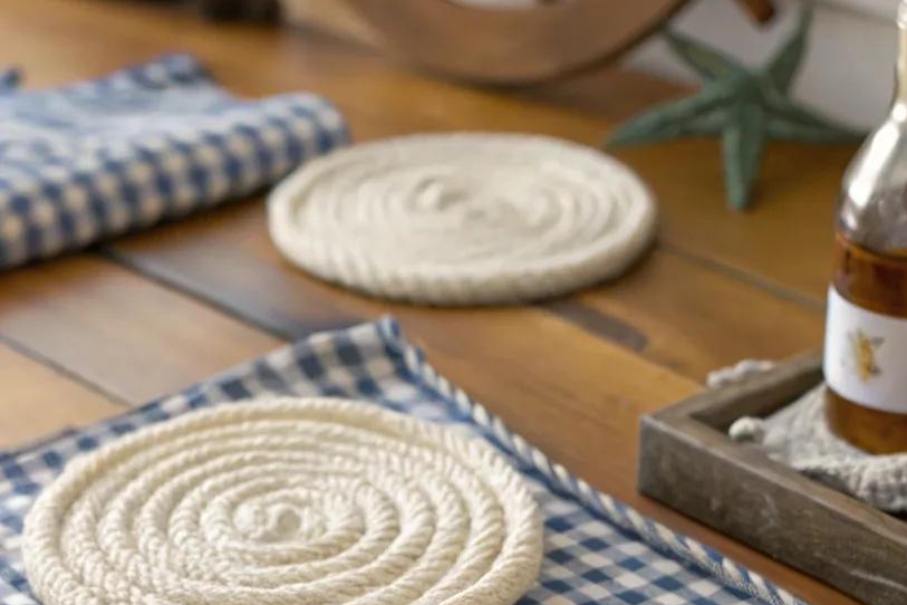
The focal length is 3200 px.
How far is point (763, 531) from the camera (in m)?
0.92
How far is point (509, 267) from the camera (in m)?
1.09
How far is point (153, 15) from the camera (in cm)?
139.7
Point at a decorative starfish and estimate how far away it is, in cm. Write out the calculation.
Location: (736, 111)
Edge pixels: (608, 135), (858, 133)
Size in the image = √((858 − 608)² + (135 − 133)²) = 250 px
Real size ≈ 9.5 cm
Depth = focal length × real size / size in the image = 3200 × 9.5 / 250 = 121.6 cm
